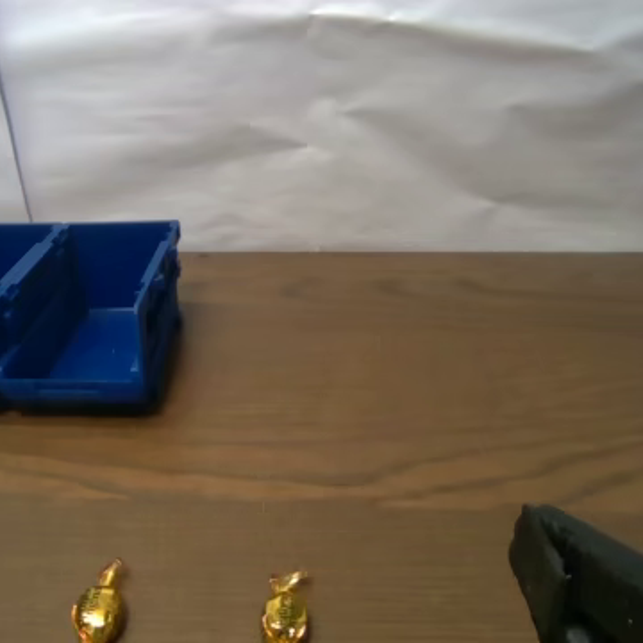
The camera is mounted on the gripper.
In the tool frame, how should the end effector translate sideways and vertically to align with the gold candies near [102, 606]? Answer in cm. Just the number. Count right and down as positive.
-6.7, 16.0
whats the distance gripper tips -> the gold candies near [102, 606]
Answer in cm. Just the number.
19.8
